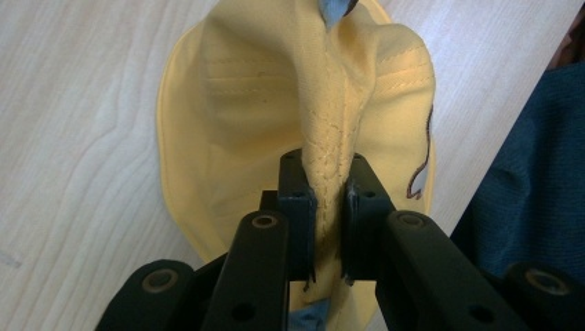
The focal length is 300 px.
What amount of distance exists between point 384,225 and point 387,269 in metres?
0.011

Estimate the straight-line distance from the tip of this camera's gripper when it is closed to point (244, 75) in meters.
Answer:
0.058

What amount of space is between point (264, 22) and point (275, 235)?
0.221ft

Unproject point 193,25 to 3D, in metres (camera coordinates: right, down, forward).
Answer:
(-0.065, -0.093, 0.197)

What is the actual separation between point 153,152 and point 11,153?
9.6 centimetres

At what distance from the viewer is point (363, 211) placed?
3.11 inches

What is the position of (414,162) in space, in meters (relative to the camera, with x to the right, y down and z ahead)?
(0.060, -0.002, 0.146)

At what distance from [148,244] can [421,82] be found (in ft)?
0.656

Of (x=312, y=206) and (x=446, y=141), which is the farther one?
(x=446, y=141)

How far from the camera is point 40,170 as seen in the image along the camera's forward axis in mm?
204

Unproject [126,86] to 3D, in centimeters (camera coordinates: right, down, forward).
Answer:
(-11.2, -5.4, 20.0)

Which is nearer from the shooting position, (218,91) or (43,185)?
(218,91)

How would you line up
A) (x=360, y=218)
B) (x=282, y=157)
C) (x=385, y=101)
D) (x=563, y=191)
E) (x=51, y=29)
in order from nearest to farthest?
(x=360, y=218) < (x=282, y=157) < (x=385, y=101) < (x=51, y=29) < (x=563, y=191)

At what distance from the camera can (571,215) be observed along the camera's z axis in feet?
0.746

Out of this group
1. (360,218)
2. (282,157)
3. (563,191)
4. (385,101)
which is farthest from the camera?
(563,191)

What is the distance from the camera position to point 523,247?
0.802ft

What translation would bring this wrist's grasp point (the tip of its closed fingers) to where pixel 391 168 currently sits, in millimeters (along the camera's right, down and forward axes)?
(38, -6, 30)

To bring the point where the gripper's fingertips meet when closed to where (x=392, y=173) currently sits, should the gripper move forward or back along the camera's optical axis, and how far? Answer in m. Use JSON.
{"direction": "forward", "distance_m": 0.031}

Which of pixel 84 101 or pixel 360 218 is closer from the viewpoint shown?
pixel 360 218

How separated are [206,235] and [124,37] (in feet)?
0.466

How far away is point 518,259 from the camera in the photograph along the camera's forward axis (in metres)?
0.246

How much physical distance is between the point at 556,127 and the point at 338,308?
24.7 cm

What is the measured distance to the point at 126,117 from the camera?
0.202m

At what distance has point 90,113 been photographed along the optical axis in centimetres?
20.1

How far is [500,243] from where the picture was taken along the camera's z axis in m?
0.241

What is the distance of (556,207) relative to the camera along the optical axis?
0.762 feet

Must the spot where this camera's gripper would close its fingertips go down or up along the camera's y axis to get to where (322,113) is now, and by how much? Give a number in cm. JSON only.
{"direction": "up", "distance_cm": 2.2}
